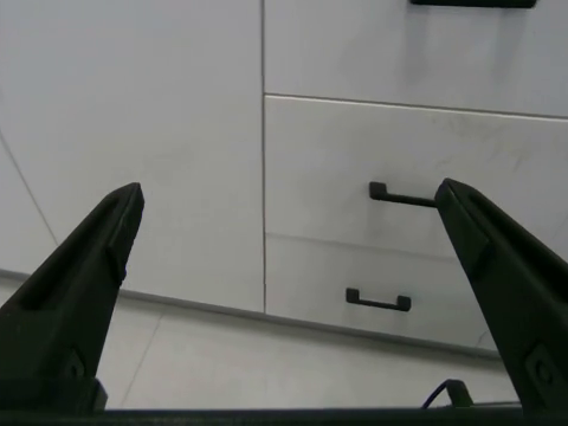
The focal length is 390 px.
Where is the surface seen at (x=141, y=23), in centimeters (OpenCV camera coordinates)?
(-14.5, -19.3, 39.1)

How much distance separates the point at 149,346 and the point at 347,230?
453mm

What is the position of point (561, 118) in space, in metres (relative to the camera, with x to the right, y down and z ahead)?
(0.273, -0.093, 0.396)

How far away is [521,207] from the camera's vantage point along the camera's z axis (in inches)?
18.29

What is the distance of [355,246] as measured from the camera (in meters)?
0.542

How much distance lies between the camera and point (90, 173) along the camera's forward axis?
1.749ft

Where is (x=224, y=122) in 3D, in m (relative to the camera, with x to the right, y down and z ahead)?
(-0.069, -0.105, 0.449)

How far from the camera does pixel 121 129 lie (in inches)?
18.80

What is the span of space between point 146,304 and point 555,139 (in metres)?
0.721

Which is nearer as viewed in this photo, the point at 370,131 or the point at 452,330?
the point at 370,131

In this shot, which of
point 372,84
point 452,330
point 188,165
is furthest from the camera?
point 452,330

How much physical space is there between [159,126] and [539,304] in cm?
44.9

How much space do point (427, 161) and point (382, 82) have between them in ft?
0.348

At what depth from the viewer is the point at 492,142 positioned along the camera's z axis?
41.7 centimetres

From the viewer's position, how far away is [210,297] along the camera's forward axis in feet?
2.210

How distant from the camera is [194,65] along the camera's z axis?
41.2cm

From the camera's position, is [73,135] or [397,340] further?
[397,340]

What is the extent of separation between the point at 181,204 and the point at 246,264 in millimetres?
140

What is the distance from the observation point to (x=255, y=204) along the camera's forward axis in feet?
1.709

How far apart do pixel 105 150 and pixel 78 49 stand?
12.9 centimetres

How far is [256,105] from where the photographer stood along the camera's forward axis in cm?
43.0

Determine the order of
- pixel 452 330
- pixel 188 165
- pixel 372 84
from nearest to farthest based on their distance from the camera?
pixel 372 84 → pixel 188 165 → pixel 452 330
